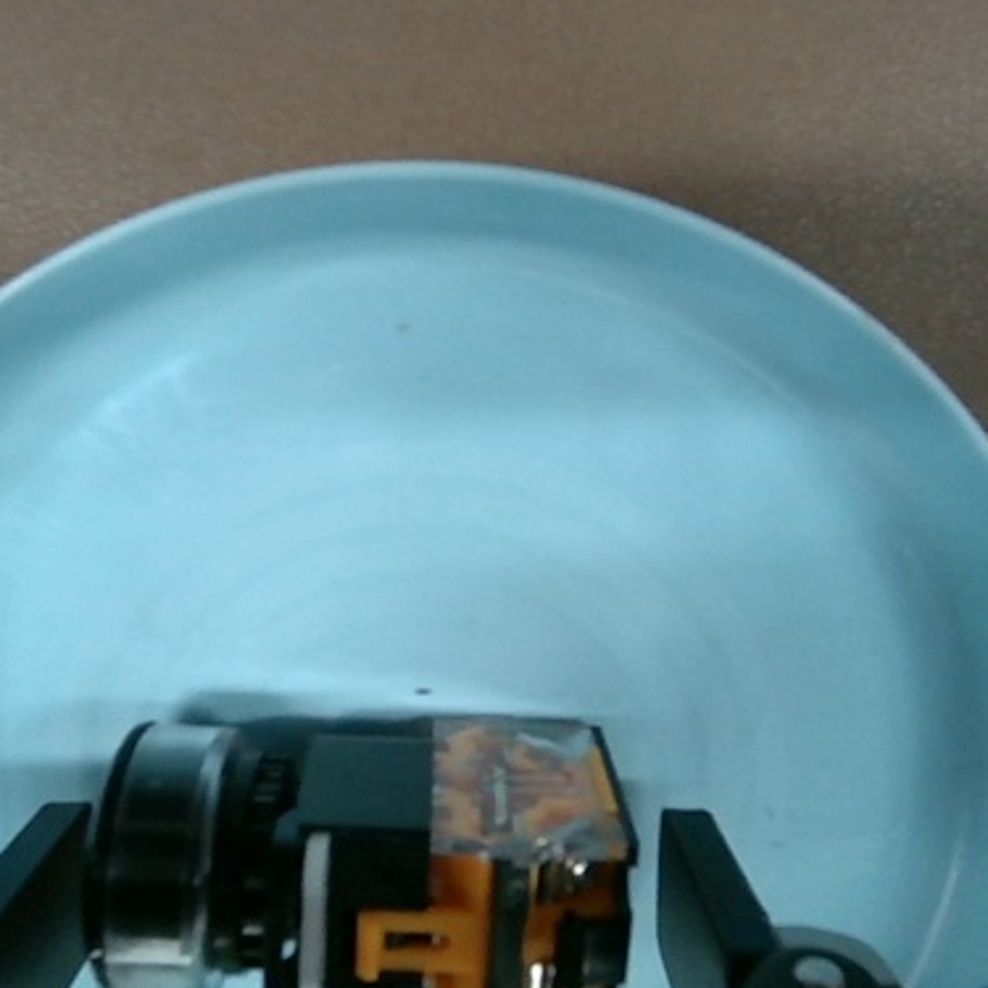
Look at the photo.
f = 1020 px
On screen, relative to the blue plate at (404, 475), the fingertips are lower.
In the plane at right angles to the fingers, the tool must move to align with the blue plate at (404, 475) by 0.5 cm right and 6.5 cm up.
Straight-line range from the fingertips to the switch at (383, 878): 4.6 cm.
